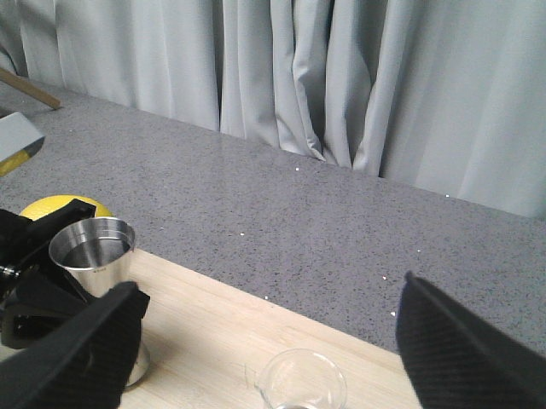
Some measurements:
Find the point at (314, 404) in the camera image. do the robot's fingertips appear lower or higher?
The robot's fingertips are higher in the camera image.
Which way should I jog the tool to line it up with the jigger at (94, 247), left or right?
Pretty sure it's left.
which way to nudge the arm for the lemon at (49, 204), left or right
Confirmed: left.
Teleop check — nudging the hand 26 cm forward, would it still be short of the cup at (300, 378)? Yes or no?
no
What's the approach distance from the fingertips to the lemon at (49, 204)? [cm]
25.5 cm from the fingertips.
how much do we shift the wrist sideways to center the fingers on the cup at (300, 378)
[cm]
Just about 1.9 cm to the right.
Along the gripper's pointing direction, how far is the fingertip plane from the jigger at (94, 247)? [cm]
That'd be 13.7 cm.
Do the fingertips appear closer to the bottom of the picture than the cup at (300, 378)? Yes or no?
No.
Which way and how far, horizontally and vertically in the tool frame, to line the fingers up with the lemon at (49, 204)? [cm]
Move 20.0 cm to the left and 6.9 cm down.
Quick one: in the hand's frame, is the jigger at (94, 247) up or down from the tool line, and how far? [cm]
Move 5.2 cm down.
